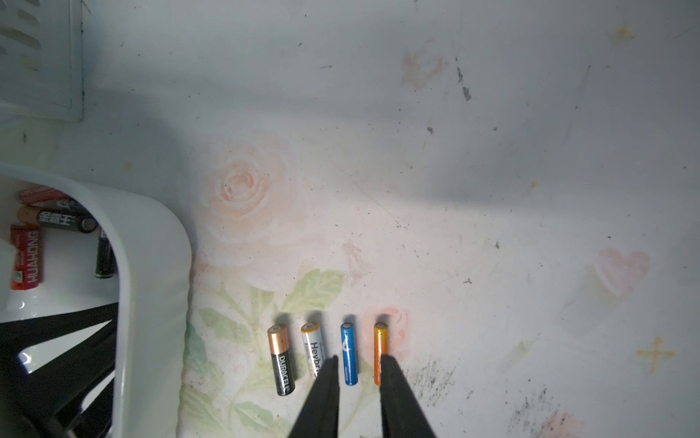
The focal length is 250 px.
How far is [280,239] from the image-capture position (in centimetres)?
18.8

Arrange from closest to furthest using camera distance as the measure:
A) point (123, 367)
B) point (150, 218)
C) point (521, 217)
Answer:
point (123, 367), point (150, 218), point (521, 217)

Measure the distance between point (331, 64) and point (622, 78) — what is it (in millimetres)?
196

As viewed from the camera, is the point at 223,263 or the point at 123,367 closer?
the point at 123,367

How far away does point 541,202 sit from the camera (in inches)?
6.89

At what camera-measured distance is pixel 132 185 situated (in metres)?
0.190

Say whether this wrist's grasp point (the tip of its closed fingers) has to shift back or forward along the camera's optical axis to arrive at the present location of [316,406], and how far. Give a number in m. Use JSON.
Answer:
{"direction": "back", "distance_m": 0.027}

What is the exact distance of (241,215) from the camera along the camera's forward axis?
188mm

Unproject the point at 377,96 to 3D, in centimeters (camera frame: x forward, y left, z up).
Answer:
(17.4, -1.8, 8.4)

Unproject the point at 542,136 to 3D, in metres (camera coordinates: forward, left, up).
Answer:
(0.171, -0.133, 0.057)

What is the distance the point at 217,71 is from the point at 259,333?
18.8 centimetres

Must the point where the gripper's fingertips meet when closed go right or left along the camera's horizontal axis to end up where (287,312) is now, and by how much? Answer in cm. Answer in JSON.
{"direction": "left", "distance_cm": 5.1}

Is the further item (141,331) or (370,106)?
(370,106)

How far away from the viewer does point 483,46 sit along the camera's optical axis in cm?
16.7

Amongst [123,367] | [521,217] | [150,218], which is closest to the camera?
[123,367]

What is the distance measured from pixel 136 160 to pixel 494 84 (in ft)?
0.881

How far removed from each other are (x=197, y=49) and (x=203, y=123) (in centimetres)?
4.9

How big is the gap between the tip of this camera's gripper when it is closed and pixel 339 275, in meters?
0.095

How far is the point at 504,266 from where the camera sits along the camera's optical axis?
181 millimetres

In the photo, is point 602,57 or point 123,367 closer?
point 123,367

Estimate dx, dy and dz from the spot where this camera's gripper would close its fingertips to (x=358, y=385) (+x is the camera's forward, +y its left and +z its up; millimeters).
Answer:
(101, -5, -69)

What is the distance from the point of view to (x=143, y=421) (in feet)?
0.498

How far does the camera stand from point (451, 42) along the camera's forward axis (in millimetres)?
168

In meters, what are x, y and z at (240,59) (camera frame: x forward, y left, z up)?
(0.177, 0.080, 0.111)

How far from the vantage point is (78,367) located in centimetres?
11.0

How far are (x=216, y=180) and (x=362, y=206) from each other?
0.112 meters

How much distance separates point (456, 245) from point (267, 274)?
145 mm
